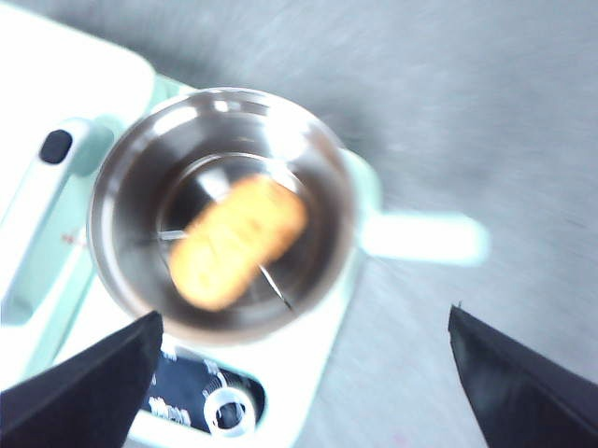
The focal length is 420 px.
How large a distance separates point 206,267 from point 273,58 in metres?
0.24

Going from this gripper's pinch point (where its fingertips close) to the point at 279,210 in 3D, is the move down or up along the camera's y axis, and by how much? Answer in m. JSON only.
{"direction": "up", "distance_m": 0.037}

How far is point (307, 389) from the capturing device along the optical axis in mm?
319

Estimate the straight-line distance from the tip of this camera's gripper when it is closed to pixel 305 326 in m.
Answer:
0.20

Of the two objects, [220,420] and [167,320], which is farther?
[220,420]

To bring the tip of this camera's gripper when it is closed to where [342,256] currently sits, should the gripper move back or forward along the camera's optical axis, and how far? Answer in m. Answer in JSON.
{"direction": "forward", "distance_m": 0.117}

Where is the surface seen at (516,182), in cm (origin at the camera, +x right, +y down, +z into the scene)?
(19.9, -3.8, 40.3)

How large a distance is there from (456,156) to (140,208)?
0.29 m

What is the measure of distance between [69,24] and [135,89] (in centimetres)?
17.5

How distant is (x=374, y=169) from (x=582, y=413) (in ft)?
1.09

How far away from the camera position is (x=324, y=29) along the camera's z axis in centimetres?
40.1

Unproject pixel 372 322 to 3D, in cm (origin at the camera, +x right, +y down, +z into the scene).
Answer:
(5.9, 9.0, 38.0)

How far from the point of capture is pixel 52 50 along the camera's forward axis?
0.28 meters

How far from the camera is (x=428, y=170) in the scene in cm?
39.7

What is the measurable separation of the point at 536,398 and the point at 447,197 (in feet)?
1.09

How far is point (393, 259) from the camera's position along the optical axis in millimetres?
387

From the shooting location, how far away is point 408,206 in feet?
1.29

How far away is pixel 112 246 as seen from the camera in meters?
0.24

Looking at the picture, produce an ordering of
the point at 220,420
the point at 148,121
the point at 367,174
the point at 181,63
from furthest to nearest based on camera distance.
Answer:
the point at 181,63 > the point at 367,174 > the point at 220,420 > the point at 148,121

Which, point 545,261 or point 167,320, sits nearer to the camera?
point 167,320

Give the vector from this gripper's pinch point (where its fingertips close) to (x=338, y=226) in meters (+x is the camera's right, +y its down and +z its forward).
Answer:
(0.018, -0.027, 0.122)

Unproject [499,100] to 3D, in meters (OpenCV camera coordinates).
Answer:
(0.186, -0.118, 0.408)

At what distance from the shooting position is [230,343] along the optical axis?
23.3 centimetres

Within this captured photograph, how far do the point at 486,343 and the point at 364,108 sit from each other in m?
0.33

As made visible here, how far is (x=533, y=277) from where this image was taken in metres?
0.40

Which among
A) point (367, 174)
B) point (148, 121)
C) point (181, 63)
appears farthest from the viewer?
point (181, 63)

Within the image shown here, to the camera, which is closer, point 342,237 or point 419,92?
point 342,237
